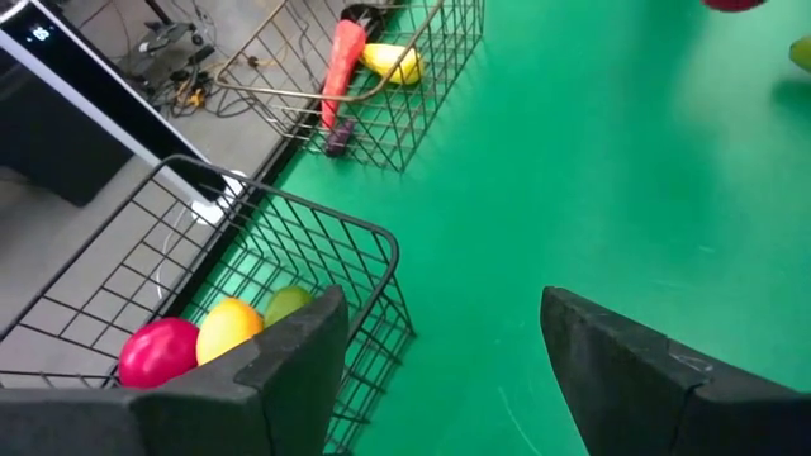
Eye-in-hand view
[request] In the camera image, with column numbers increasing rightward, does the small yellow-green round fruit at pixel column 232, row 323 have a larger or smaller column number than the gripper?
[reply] Smaller
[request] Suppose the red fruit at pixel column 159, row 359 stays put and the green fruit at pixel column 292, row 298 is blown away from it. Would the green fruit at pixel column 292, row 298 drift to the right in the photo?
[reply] Yes
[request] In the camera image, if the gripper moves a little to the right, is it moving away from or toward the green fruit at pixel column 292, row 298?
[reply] Away from
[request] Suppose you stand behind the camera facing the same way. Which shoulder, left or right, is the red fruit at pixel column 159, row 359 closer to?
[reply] Left
